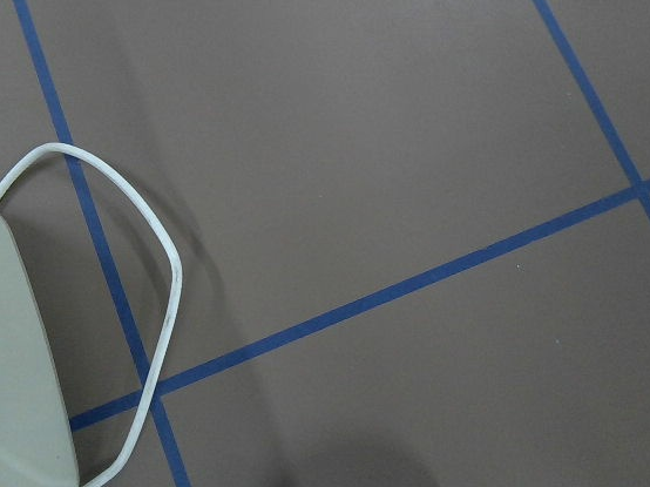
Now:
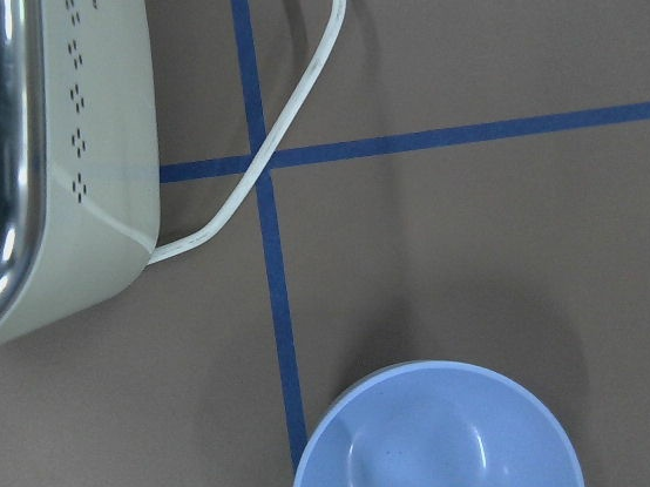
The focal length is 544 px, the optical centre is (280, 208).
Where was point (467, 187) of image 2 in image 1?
[313, 371]
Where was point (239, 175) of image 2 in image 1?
[135, 409]
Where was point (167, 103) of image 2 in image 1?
[71, 365]
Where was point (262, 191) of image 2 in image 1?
[156, 416]
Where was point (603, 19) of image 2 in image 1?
[382, 216]
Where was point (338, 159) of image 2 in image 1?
[210, 374]
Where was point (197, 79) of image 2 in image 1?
[90, 340]
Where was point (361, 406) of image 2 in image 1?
out of view
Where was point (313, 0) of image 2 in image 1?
[165, 258]
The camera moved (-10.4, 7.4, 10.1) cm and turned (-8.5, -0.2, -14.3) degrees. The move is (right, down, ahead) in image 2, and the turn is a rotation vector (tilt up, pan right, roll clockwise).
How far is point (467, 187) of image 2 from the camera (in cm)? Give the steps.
In image 1: (313, 371)
Lens distortion: small
With the camera's turn undone = (313, 371) rotated by (8.5, 0.2, 14.3) degrees = (284, 290)
Disparity in x = 284 − 467 = -183 px
Pixels from centre = 284 − 280 = 4 px
Depth = (focal length × move right − pixels from centre × move ahead) / disparity = (544 × (-10.4) − 4 × 10.1) / (-183) = (-5657.6 − 40.4) / (-183) = -5698 / (-183) = 31.1 cm
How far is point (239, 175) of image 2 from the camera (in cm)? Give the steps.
In image 1: (135, 409)
Lens distortion: small
With the camera's turn undone = (135, 409) rotated by (8.5, 0.2, 14.3) degrees = (109, 283)
Disparity in x = 109 − 239 = -130 px
Pixels from centre = 109 − 280 = -171 px
Depth = (focal length × move right − pixels from centre × move ahead) / disparity = (544 × (-10.4) − (-171) × 10.1) / (-130) = (-5657.6 − (-1727.1)) / (-130) = -3930.5 / (-130) = 30.2 cm
